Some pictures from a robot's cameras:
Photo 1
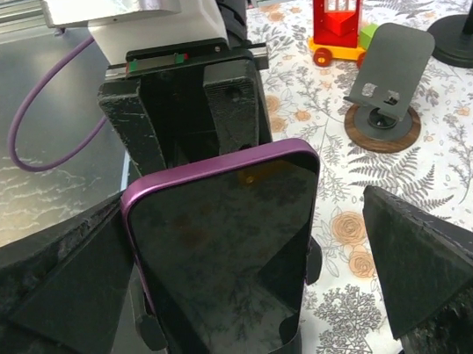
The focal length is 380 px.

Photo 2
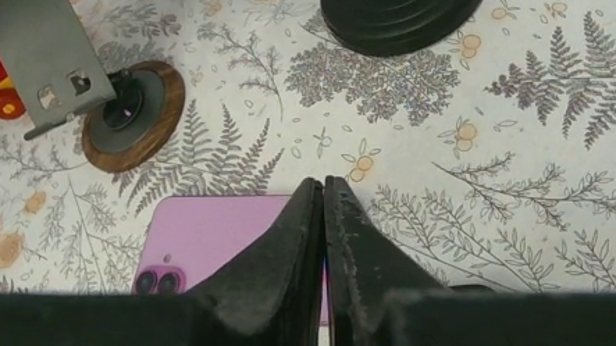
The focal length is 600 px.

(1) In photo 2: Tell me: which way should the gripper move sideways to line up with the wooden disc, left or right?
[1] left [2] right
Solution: 1
